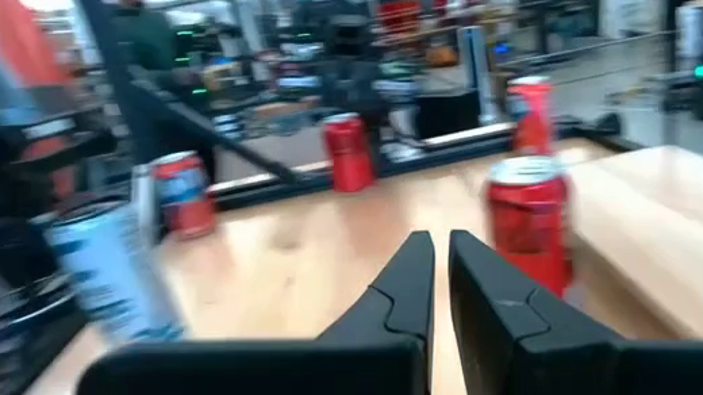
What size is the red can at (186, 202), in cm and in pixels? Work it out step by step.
Physical size ≈ 12.6 cm
Endpoints: (174, 153), (195, 236)
Size in pixels = √((195 - 174)² + (236 - 153)²) = 86 px
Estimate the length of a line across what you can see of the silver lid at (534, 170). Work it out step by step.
Physical size ≈ 5.2 cm
Endpoints: (491, 170), (561, 170)
Size in pixels = 561 - 491 = 70 px
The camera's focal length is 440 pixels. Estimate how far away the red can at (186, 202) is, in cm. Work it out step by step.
Depth = focal length · physical size / size in pixels = 440 · 12.6 / 86 = 64.5 cm
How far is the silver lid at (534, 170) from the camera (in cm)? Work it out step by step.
Depth = focal length · physical size / size in pixels = 440 · 5.2 / 70 = 32.7 cm
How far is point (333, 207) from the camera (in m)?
0.67
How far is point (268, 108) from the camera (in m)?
1.96
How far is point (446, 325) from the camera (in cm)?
36.4
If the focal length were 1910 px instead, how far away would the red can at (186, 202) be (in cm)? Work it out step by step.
Depth = focal length · physical size / size in pixels = 1910 · 12.6 / 86 = 279.8 cm
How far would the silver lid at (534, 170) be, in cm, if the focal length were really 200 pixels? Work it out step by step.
Depth = focal length · physical size / size in pixels = 200 · 5.2 / 70 = 14.9 cm
